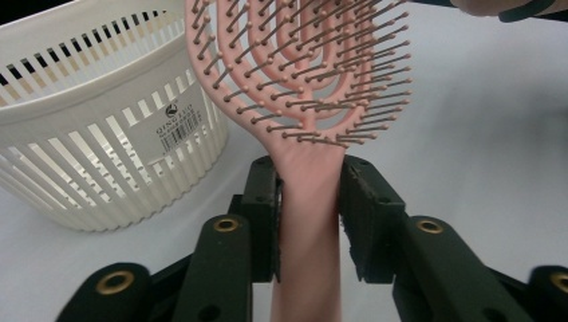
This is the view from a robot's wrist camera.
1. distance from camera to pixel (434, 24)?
37.7 cm
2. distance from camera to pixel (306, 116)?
8.5 cm
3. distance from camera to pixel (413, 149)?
23.0 cm
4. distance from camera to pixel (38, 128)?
12.1 cm
